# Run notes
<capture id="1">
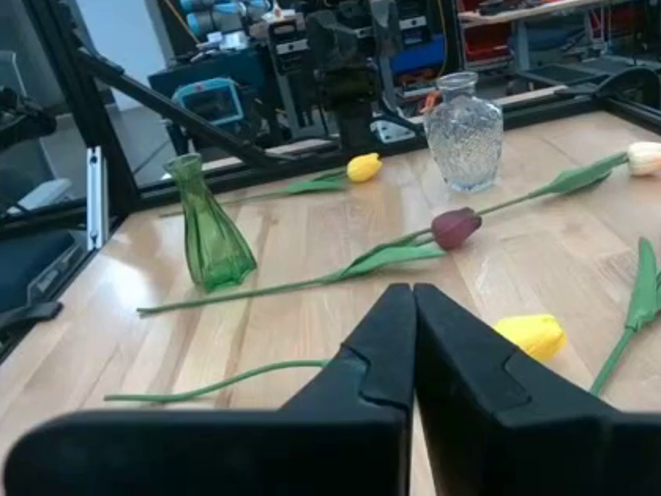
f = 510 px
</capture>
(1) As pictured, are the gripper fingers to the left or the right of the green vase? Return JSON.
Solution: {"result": "right"}
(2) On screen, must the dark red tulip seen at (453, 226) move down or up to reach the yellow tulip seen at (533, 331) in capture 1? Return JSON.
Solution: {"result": "down"}
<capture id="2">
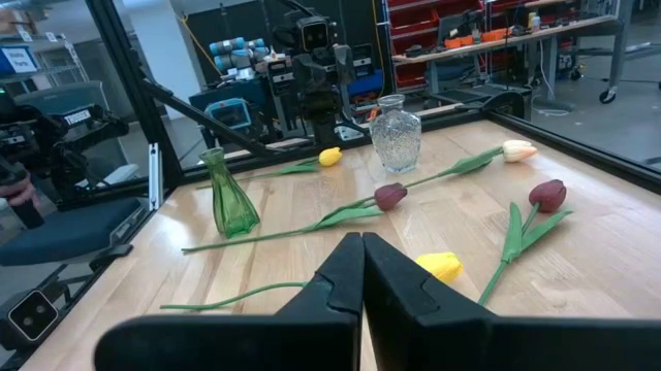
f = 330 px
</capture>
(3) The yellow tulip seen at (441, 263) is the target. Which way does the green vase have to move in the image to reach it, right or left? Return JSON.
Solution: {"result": "right"}
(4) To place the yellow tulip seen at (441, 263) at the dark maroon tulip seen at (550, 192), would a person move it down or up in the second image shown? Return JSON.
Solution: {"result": "up"}
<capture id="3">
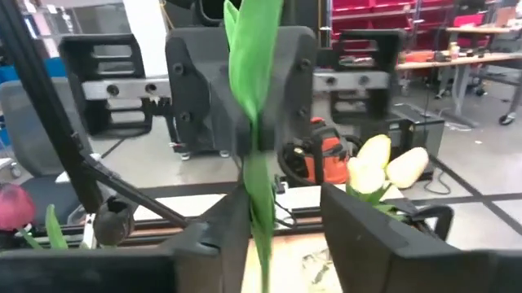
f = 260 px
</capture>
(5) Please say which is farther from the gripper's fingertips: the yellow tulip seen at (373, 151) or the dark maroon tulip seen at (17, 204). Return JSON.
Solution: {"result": "dark maroon tulip"}
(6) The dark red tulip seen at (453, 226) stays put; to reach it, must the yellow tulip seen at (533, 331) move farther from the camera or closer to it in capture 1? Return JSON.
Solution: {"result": "farther"}
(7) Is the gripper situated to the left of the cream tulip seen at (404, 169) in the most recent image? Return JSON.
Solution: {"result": true}
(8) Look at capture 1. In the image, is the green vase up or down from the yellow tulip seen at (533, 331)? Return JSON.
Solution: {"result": "up"}
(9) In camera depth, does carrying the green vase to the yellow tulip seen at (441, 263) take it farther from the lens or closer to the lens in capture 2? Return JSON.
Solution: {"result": "closer"}
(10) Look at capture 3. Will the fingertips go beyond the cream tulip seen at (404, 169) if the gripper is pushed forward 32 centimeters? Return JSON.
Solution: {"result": true}
